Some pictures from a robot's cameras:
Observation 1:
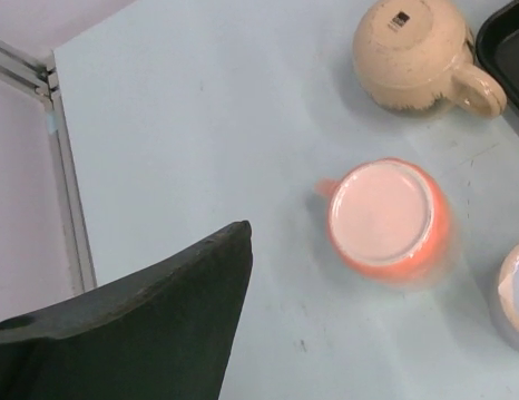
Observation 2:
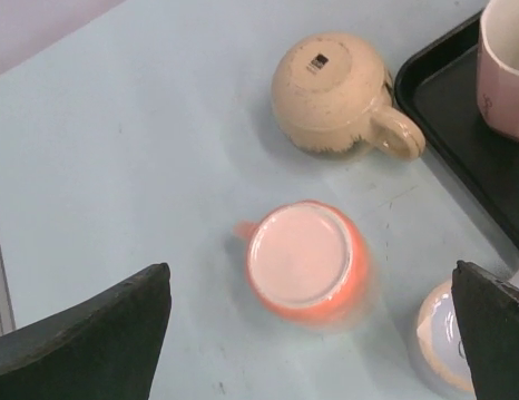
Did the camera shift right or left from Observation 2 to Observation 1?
Left
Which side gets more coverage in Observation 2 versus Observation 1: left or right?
Right
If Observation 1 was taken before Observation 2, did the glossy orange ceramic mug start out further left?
No
